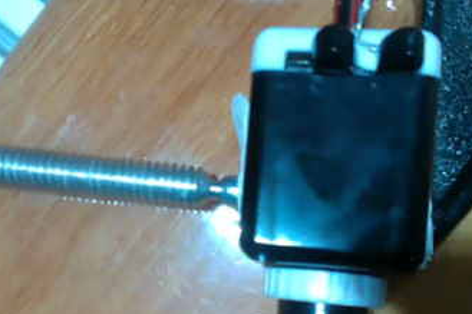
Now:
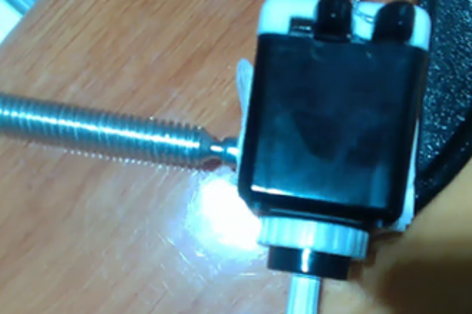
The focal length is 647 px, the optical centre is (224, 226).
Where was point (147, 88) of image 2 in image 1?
[138, 127]
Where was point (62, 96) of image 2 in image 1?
[50, 142]
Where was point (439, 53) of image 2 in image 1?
[448, 73]
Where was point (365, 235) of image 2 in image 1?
[383, 283]
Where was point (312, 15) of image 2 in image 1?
[309, 48]
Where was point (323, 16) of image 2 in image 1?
[323, 50]
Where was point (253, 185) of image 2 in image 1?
[256, 237]
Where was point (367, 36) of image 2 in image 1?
[372, 67]
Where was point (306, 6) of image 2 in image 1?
[303, 38]
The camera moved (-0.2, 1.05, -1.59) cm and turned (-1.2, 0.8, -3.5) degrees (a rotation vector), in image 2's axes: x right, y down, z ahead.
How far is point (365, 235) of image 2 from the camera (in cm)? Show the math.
Same point in image 1: (383, 283)
Lens distortion: small
With the camera's turn undone = (383, 283) rotated by (1.2, -0.8, 3.5) degrees = (370, 278)
Parallax in y = 278 - 235 = 43 px
Pixels from centre = 278 - 226 = 52 px
Depth = (focal length × move down - pixels from centre × move ahead) / parallax = (647 × 1.05 - 52 × (-1.59)) / 43 = (679.35 - (-82.68)) / 43 = 762.03 / 43 = 17.7 cm
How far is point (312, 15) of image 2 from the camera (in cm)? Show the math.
Same point in image 1: (309, 48)
Lens distortion: small
With the camera's turn undone = (309, 48) rotated by (1.2, -0.8, 3.5) degrees = (311, 39)
Parallax in y = 39 - 15 = 24 px
Pixels from centre = 39 - 226 = -187 px
Depth = (focal length × move down - pixels from centre × move ahead) / parallax = (647 × 1.05 - (-187) × (-1.59)) / 24 = (679.35 - 297.33) / 24 = 382.02 / 24 = 15.9 cm
